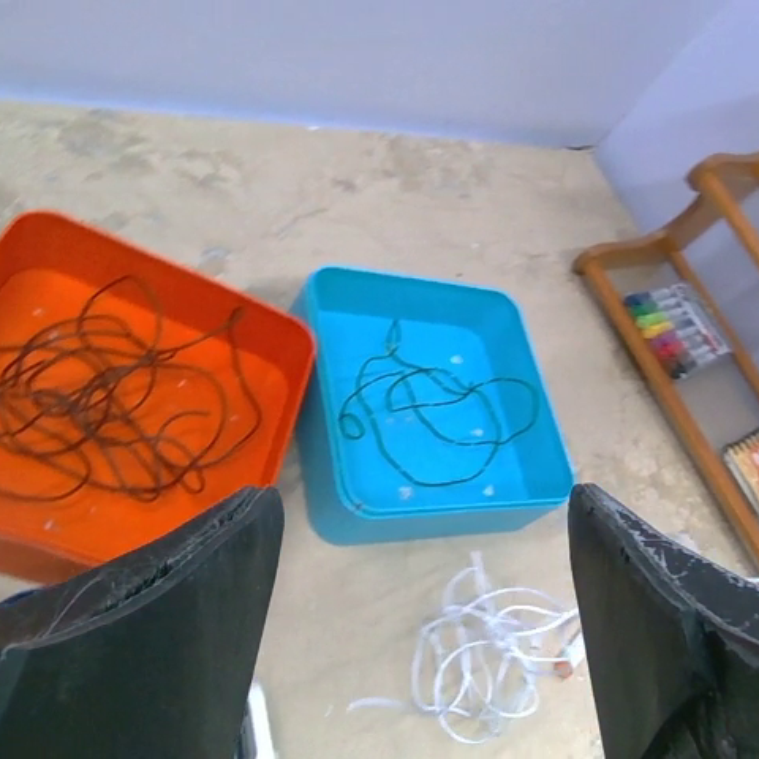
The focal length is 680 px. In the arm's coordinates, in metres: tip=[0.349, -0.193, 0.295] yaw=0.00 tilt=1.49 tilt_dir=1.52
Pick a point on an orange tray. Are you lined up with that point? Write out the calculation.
Orange tray: pixel (54, 260)
Where the gripper would land if lowered straight down: (172, 722)
Error right in the image: about -0.135 m
Error up in the image: about 0.245 m
Image right, in the arm's axes = (cos(yaw), sin(yaw)) = (cos(0.00), sin(0.00)) = (1.000, 0.000)
Image up, in the arm's axes = (-sin(yaw), cos(yaw)) = (0.000, 1.000)
Move = error right * image right + error up * image up = -0.135 * (1.000, 0.000) + 0.245 * (0.000, 1.000) = (-0.135, 0.245) m
Target = tip + move = (0.349, -0.193) + (-0.135, 0.245) = (0.214, 0.052) m
Length of the move = sqrt((-0.135)^2 + 0.245^2) = 0.280 m
Lined up (within 0.02 m)? 0.280 >= 0.02, so no
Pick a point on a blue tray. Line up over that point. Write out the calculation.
Blue tray: pixel (404, 486)
Where the gripper would land if lowered straight down: (172, 722)
Error right in the image: about 0.121 m
Error up in the image: about 0.166 m
Image right, in the arm's axes = (cos(yaw), sin(yaw)) = (cos(0.00), sin(0.00)) = (1.000, 0.000)
Image up, in the arm's axes = (-sin(yaw), cos(yaw)) = (0.000, 1.000)
Move = error right * image right + error up * image up = 0.121 * (1.000, 0.000) + 0.166 * (0.000, 1.000) = (0.121, 0.166) m
Target = tip + move = (0.349, -0.193) + (0.121, 0.166) = (0.470, -0.027) m
Length of the move = sqrt(0.121^2 + 0.166^2) = 0.205 m
Already lined up (within 0.02 m)? 0.205 >= 0.02, so no
